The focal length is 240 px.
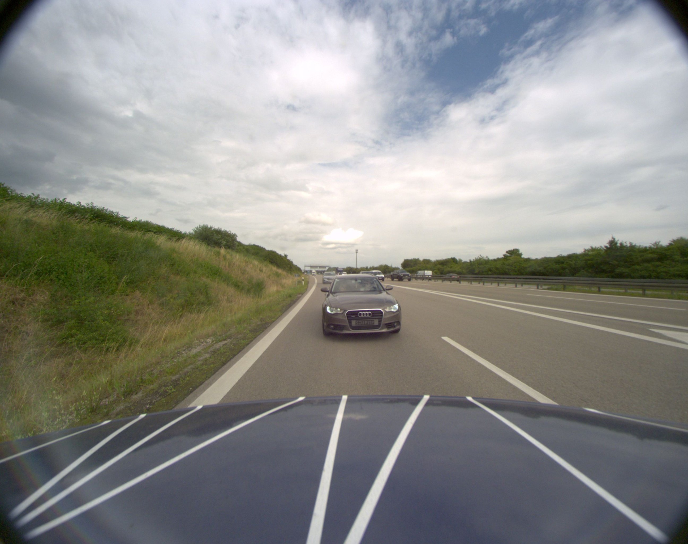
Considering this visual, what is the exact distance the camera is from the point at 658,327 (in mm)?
6378

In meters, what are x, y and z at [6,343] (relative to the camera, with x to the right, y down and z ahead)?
(-6.79, 1.37, 4.85)

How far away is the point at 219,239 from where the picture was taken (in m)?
46.1

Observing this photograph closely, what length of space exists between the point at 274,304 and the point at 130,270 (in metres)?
5.81

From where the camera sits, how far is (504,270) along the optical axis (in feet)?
151

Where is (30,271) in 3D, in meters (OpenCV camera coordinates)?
(-8.56, -0.09, 6.56)

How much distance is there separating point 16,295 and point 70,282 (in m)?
1.10

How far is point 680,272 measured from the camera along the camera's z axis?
23.9m

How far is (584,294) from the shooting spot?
15116 millimetres

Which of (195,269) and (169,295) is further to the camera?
(195,269)

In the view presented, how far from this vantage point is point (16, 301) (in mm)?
5722

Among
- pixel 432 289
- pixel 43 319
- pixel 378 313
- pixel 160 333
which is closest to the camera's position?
pixel 378 313

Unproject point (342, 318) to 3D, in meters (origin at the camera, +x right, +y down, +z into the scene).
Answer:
(-0.06, 0.92, 5.03)

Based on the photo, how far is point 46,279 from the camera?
6802mm

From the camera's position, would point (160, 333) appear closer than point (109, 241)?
Yes

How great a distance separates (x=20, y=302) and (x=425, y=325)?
1032 centimetres

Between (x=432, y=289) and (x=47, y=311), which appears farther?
(x=432, y=289)

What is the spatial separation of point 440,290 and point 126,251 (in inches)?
751

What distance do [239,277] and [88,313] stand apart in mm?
15830

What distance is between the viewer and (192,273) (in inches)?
569

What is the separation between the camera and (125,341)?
6260 mm

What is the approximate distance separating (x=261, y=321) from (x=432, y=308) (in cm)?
696

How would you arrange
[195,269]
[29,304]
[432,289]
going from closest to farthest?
[29,304]
[195,269]
[432,289]
